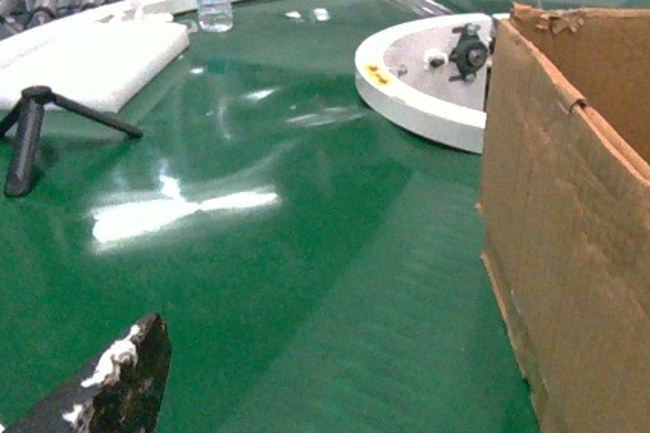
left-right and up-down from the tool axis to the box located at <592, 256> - 3.3 in right, then 3.4 in down
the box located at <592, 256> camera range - 10.3 in
